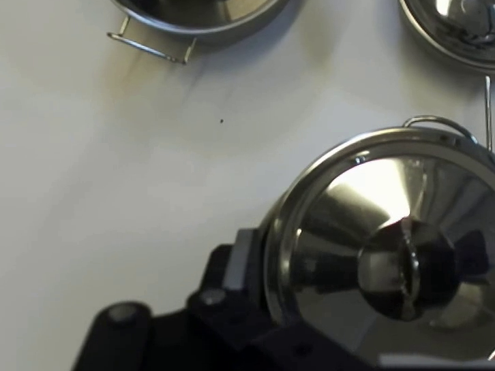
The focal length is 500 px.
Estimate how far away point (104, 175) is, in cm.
23.9
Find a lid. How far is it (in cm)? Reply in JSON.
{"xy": [407, 223], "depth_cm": 15.9}
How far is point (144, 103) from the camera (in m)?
0.240
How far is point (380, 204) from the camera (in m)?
0.160
